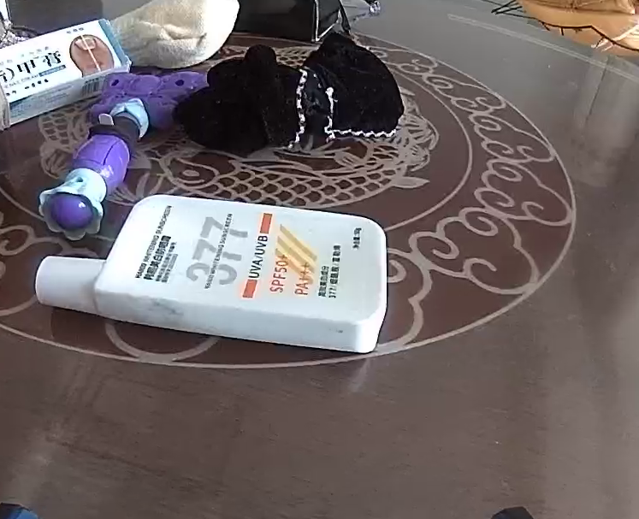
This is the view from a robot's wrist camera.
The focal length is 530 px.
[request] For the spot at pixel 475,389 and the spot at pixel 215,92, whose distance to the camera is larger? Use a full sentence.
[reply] Between the spot at pixel 475,389 and the spot at pixel 215,92, the greater distance from the camera belongs to the spot at pixel 215,92.
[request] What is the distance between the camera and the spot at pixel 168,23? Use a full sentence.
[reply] In camera coordinates, the spot at pixel 168,23 has a depth of 27.9 centimetres.
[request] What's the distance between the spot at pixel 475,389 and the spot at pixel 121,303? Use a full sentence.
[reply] In the real scene, the spot at pixel 475,389 and the spot at pixel 121,303 are separated by 10.9 centimetres, point to point.
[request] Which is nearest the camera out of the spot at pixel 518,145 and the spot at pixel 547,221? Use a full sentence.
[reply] Of the spot at pixel 518,145 and the spot at pixel 547,221, the shallower in depth is the spot at pixel 547,221.
